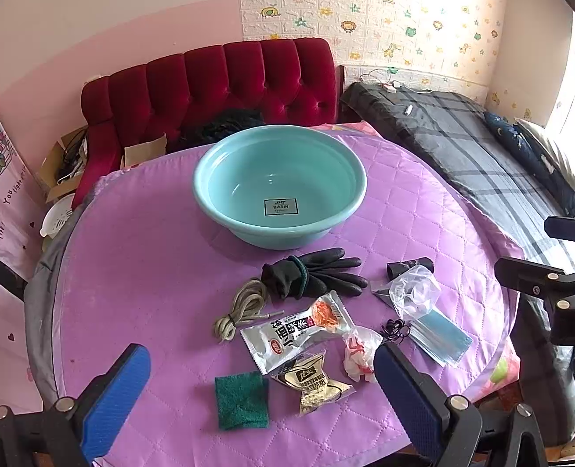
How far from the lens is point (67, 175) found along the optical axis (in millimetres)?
964

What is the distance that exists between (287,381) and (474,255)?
408 millimetres

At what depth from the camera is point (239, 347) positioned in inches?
13.23

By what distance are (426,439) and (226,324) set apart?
1.002 ft

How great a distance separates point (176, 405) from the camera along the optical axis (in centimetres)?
27.7

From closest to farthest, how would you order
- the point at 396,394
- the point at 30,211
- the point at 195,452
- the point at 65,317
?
the point at 396,394, the point at 195,452, the point at 65,317, the point at 30,211

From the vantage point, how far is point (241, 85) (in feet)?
3.72

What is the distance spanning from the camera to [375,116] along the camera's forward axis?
127.3 cm

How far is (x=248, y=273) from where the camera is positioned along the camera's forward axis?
40.9cm

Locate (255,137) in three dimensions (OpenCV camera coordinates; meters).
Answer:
(-0.058, -0.186, 0.498)

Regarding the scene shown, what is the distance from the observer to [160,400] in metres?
0.28

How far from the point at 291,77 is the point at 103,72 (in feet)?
3.11

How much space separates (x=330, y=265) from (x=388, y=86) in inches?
57.84

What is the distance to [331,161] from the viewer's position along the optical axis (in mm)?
483

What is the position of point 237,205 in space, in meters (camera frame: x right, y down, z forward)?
(-0.090, -0.052, 0.485)

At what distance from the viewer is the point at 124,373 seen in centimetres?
7.8

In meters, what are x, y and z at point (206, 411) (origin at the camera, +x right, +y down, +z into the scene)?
(-0.100, 0.225, 0.277)

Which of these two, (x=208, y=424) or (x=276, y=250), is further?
(x=276, y=250)

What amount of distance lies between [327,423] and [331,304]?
162 millimetres

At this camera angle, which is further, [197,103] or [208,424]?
[197,103]

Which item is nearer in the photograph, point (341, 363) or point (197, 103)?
point (341, 363)

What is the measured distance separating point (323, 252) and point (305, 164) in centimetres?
20.1

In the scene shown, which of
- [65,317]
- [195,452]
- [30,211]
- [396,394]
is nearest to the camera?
[396,394]
